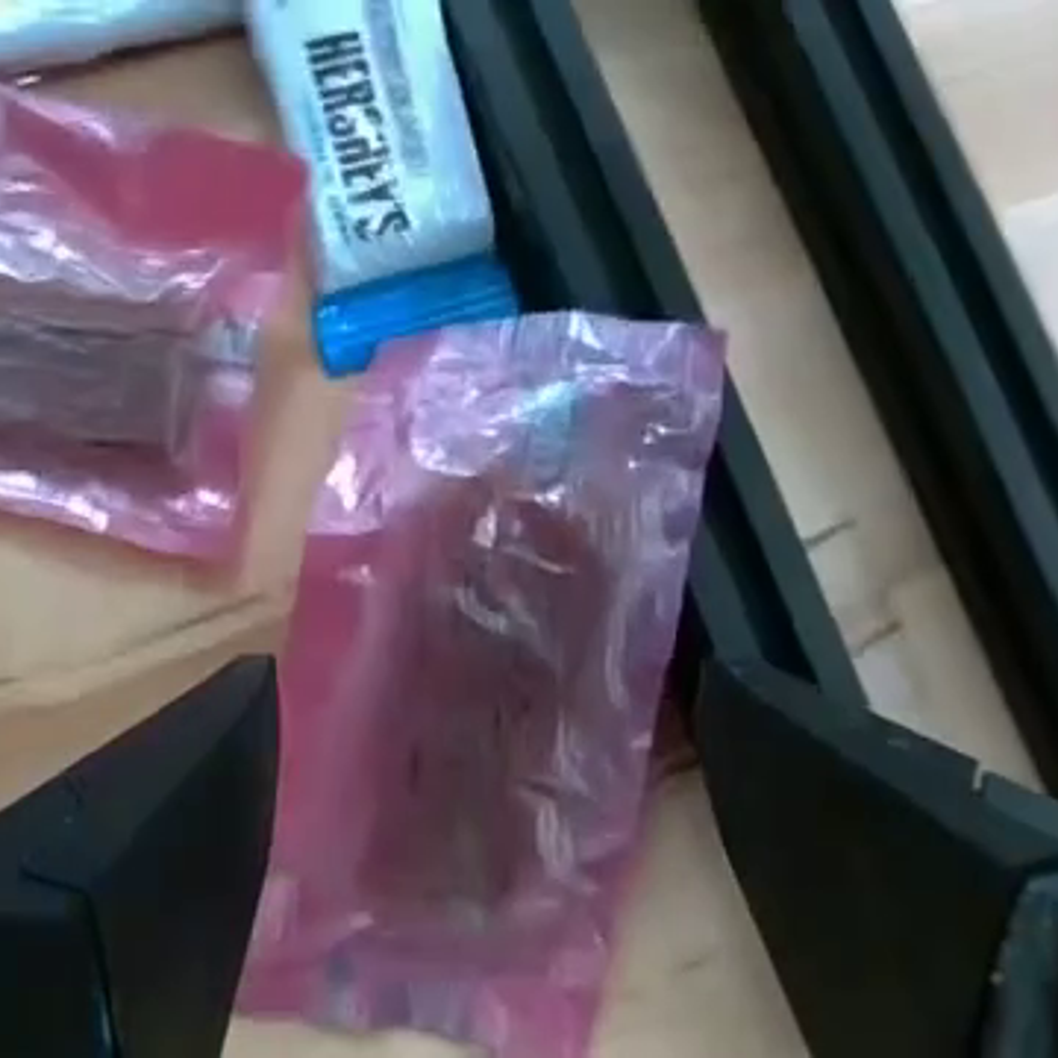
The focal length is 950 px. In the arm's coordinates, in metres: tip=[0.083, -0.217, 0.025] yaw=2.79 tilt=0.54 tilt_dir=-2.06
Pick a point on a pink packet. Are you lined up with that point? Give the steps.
Pink packet: at (480, 677)
Where the gripper would land: (472, 692)
Gap right in the picture: about 0.001 m
Gap up in the picture: about 0.003 m
Picture right, in the arm's axes = (cos(yaw), sin(yaw)) = (cos(2.79), sin(2.79)) = (-0.939, 0.344)
Picture up, in the arm's axes = (-sin(yaw), cos(yaw)) = (-0.344, -0.939)
Move = gap right * picture right + gap up * picture up = 0.001 * (-0.939, 0.344) + 0.003 * (-0.344, -0.939) = (-0.002, -0.002) m
Goal = tip + move = (0.083, -0.217) + (-0.002, -0.002) = (0.081, -0.219) m
Distance to move = sqrt((-0.002)^2 + (-0.002)^2) = 0.003 m
Lined up (within 0.02 m)? 0.003 < 0.02, so yes
